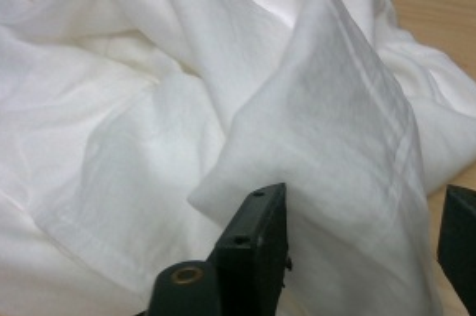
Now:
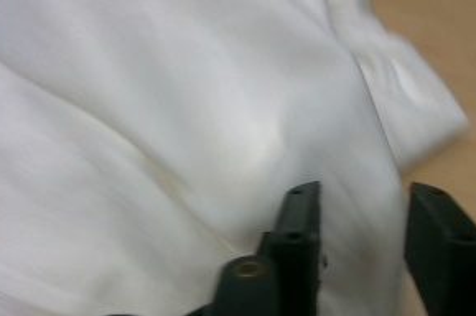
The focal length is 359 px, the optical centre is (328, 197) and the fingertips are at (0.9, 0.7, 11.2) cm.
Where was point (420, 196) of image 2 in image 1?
[461, 200]
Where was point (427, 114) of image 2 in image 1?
[474, 123]
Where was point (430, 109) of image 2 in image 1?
out of view
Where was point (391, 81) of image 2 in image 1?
[433, 91]
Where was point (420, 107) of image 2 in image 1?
[466, 116]
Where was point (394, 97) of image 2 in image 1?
[439, 106]
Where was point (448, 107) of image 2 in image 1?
out of view
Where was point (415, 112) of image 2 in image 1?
[463, 121]
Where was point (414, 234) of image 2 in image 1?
[454, 239]
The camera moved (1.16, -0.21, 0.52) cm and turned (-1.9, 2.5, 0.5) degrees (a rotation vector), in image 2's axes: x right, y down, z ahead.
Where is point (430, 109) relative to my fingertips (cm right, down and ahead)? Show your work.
Same point in image 1: out of view, so can't triangulate
Depth by eye ≈ 21.9 cm
Right of the camera = (x − centre x) × depth ÷ focal length = (430 − 328) × 21.9 ÷ 359 = 6.2 cm
Down from the camera = (y − centre y) × depth ÷ focal length = (109 − 197) × 21.9 ÷ 359 = -5.4 cm
From the fingertips = (right, down, depth) − fingertips = (6.2, -5.4, 21.9) − (0.9, 0.7, 11.2) = (5.3, -6.1, 10.7) cm
Between the fingers? no
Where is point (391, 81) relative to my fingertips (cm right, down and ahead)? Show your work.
Same point in image 1: (433, 91)
Lens distortion: small, but there's too little parallax to triangulate reliably
Depth by eye ≈ 22.9 cm
Right of the camera = (x − centre x) × depth ÷ focal length = (391 − 328) × 22.9 ÷ 359 = 4.0 cm
Down from the camera = (y − centre y) × depth ÷ focal length = (81 − 197) × 22.9 ÷ 359 = -7.4 cm
From the fingertips = (right, down, depth) − fingertips = (4.0, -7.4, 22.9) − (0.9, 0.7, 11.2) = (3.1, -8.1, 11.7) cm
Between the fingers? no
